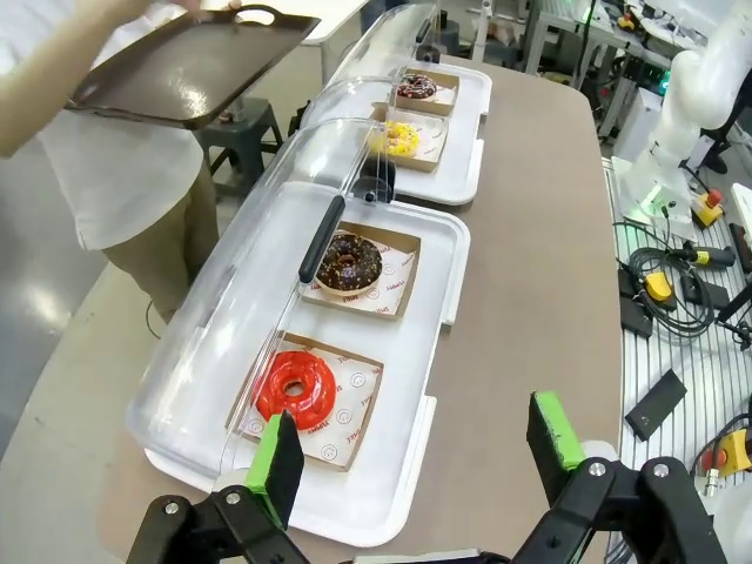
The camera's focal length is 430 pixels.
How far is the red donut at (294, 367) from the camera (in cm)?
47.2
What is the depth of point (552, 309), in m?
0.589
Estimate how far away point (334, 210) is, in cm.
38.0
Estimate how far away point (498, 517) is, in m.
0.427
